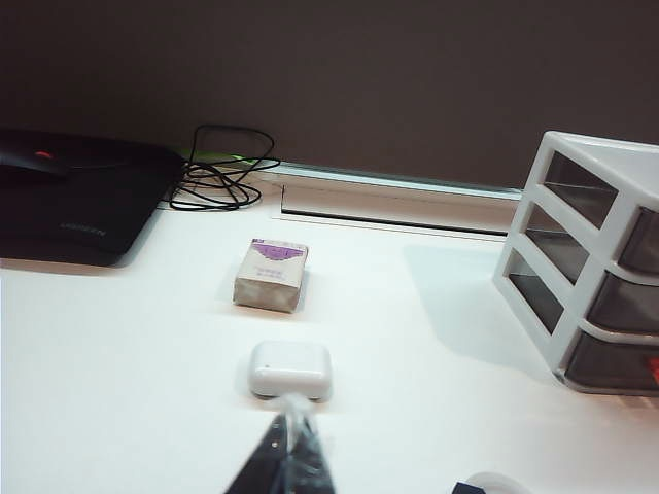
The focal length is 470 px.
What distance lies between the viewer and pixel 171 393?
30.6 centimetres

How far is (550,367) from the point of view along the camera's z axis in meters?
0.381

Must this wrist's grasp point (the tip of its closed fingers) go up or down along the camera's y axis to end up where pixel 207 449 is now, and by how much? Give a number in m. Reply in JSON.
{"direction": "down", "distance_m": 0.079}

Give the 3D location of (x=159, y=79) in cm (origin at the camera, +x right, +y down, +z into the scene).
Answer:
(-23.2, -21.9, 60.9)

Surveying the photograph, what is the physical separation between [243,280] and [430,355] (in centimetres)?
16.5

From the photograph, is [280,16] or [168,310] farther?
[280,16]

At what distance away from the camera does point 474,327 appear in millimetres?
419

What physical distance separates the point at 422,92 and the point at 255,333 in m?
0.418

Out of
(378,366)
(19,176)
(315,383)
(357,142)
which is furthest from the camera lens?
(357,142)

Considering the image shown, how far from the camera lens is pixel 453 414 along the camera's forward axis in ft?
1.067

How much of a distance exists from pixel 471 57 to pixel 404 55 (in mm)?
87

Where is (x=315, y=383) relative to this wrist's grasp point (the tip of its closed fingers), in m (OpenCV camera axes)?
(-0.006, 0.052, 0.217)

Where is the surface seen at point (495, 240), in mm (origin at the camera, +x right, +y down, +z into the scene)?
(200, -10, 594)

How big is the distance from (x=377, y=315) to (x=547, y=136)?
0.720 feet

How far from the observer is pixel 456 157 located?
676 mm

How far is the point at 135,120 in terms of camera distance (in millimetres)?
634

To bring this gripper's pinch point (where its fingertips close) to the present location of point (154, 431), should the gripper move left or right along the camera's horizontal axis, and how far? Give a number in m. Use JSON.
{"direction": "left", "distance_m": 0.100}

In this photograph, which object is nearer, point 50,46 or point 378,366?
point 378,366

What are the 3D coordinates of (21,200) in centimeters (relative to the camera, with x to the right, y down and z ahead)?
(-31.0, -4.7, 45.9)

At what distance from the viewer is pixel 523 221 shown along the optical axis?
447mm

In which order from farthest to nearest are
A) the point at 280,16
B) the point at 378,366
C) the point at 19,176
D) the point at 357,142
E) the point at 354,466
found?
the point at 357,142 → the point at 280,16 → the point at 19,176 → the point at 378,366 → the point at 354,466

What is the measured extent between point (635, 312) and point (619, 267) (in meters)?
0.043

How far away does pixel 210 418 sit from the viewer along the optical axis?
29.4 cm

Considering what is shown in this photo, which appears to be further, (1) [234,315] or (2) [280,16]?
(2) [280,16]

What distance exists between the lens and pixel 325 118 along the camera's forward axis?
641 millimetres

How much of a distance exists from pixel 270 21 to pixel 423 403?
0.484 m

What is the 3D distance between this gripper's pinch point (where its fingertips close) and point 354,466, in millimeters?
205
